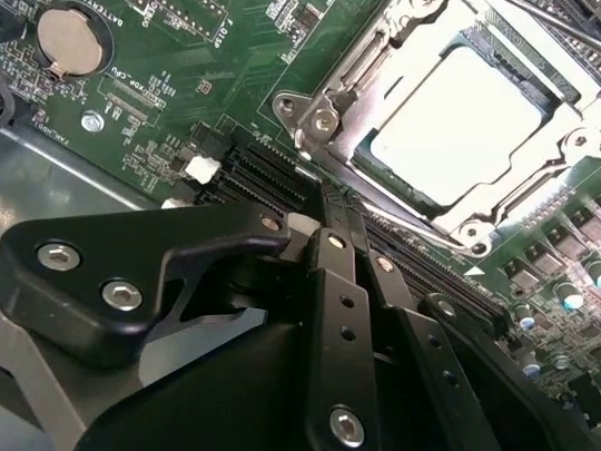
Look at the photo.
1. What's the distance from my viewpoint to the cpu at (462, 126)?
14.0cm
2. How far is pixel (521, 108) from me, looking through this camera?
13.5cm
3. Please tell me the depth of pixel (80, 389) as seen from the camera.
6.4cm
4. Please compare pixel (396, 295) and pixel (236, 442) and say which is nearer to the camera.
pixel (236, 442)
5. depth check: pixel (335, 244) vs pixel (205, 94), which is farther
pixel (205, 94)
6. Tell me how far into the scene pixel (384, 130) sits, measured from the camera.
14.3cm
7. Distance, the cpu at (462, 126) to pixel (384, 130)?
2.4cm
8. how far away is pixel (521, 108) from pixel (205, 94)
10.1cm
